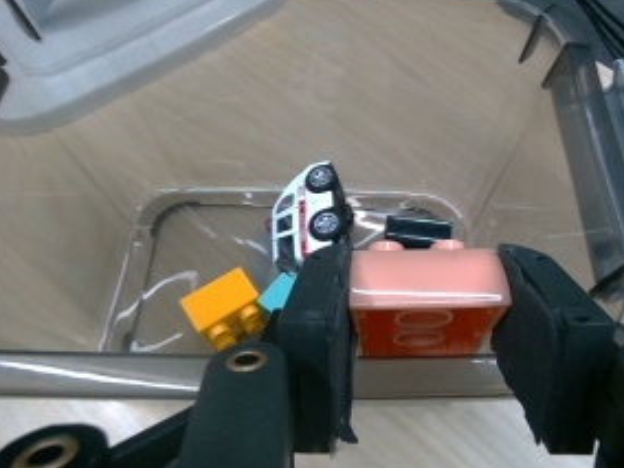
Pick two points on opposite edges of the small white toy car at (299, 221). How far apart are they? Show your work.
Physical size ≈ 4.3 cm
Edge pixels: (273, 241), (342, 190)
Apparent size = √((342 − 273)² + (241 − 190)²) = 86 px
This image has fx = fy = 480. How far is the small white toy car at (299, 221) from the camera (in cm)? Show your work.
Depth = focal length × physical size / apparent size = 480 × 4.3 / 86 = 24.0 cm
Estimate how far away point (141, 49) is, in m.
0.210
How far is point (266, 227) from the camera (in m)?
0.280
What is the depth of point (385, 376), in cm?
9.7
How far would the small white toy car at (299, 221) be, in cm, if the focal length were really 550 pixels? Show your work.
Depth = focal length × physical size / apparent size = 550 × 4.3 / 86 = 27.5 cm
